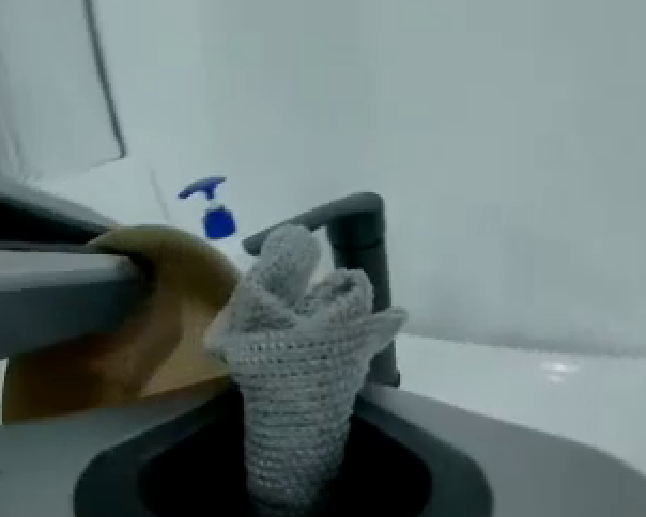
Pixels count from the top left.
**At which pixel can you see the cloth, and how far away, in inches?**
(302, 317), 3.2 inches

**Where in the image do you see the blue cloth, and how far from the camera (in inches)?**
Can't see any blue cloth.

